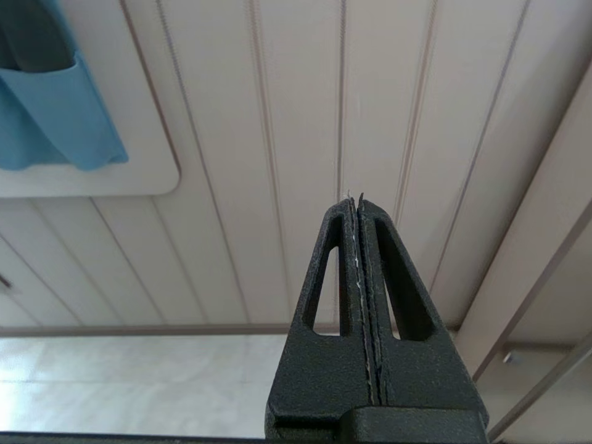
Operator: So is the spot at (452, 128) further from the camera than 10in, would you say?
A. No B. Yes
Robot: B.
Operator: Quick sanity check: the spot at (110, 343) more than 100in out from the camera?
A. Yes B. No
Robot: B.
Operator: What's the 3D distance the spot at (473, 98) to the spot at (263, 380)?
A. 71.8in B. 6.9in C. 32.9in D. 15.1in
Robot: C.
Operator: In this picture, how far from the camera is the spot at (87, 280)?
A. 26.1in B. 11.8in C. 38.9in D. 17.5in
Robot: C.
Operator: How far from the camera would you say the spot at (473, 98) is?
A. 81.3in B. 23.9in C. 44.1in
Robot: B.
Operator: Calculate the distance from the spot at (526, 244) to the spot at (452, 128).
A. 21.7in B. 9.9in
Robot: B.
